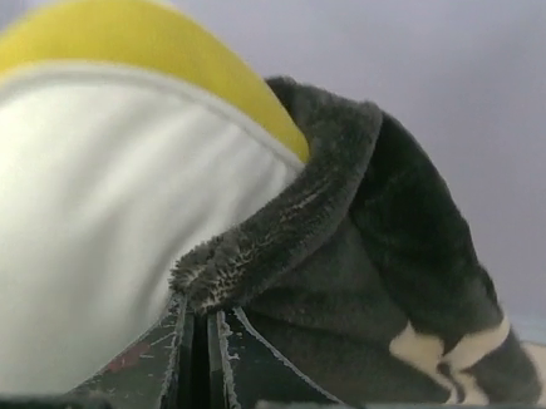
1. How much distance separates the camera from the point at (x=342, y=49)?
0.546 m
2. What margin of depth does the point at (x=530, y=231) have over the point at (x=472, y=44)?
0.129 m
3. Let me know the depth of the point at (x=267, y=232).
0.127 m
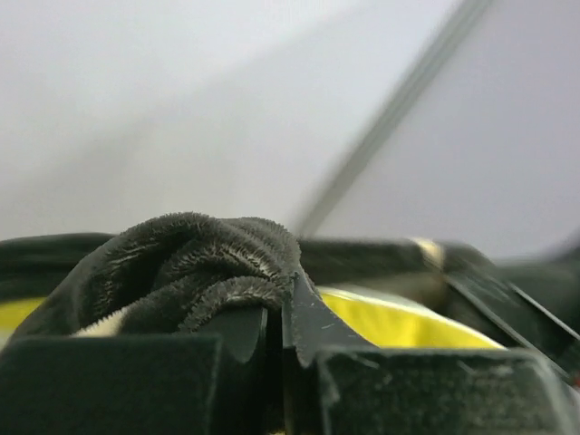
4. How much distance separates the camera from the point at (x=411, y=275)?
0.238 m
5. What margin of depth does the point at (x=487, y=193) have over the point at (x=98, y=59)?
0.336 m
6. Let me know the depth of the point at (x=62, y=139).
0.457 m
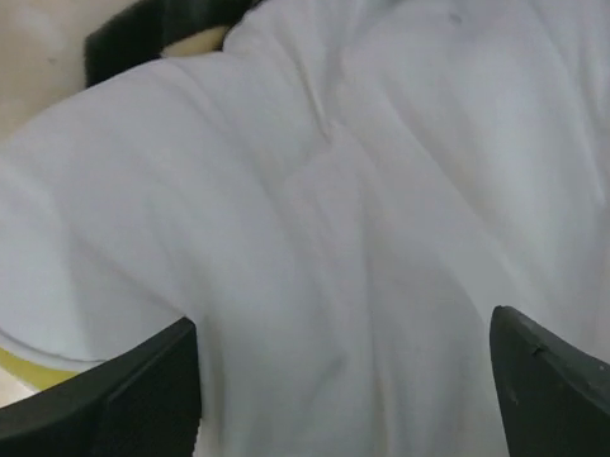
7. How much distance separates the camera from the point at (x=60, y=74)?
0.300 m
8. What margin of depth does the point at (x=34, y=86) have over the point at (x=578, y=448)?
0.210 m
9. Let me know the depth of the point at (x=183, y=13).
0.324 m
